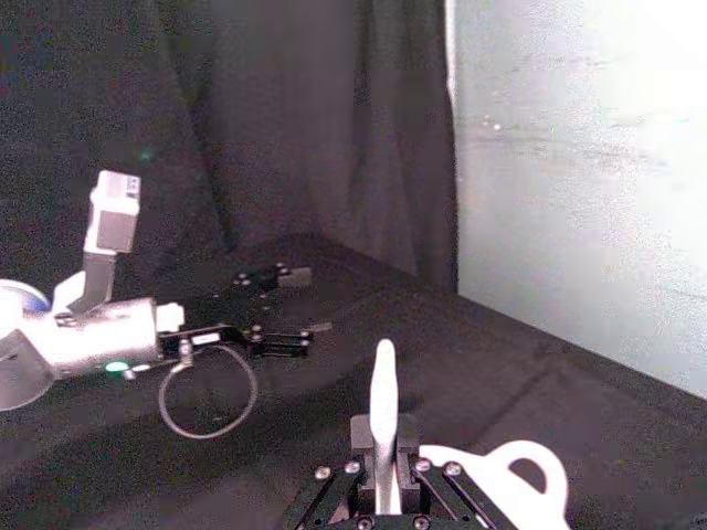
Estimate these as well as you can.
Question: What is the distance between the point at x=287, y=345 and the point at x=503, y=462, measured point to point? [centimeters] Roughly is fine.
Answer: 20

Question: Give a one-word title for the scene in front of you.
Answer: Robotics

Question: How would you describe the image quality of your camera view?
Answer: Grainy, with overexposed bright areas

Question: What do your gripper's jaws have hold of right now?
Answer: A slim, pale, elongated object

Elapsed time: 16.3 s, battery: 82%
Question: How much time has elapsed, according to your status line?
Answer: 16.3 s

